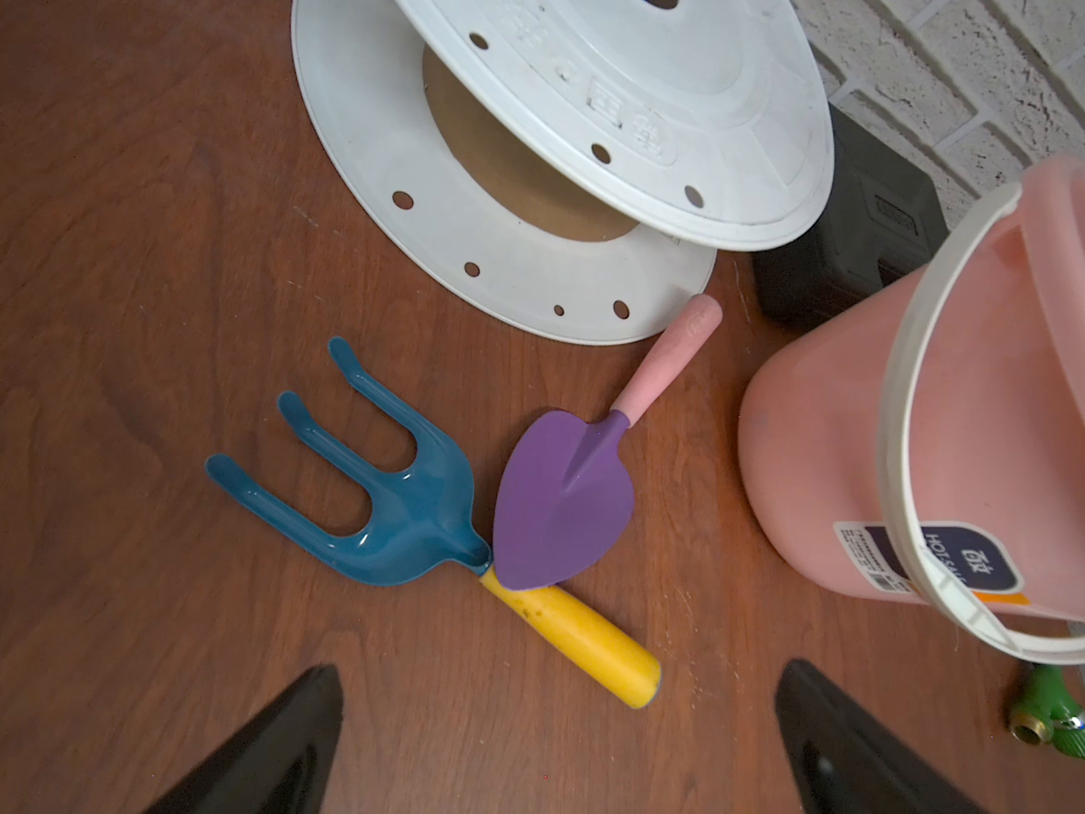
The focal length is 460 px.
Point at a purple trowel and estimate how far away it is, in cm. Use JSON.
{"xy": [565, 507], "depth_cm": 23.2}
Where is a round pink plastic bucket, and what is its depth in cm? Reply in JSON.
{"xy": [980, 399], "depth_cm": 17.9}
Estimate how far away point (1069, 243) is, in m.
0.154
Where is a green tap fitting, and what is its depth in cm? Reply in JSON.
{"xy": [1048, 719], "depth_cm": 38.5}
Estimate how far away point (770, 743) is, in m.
0.269
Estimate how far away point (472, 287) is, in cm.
24.5
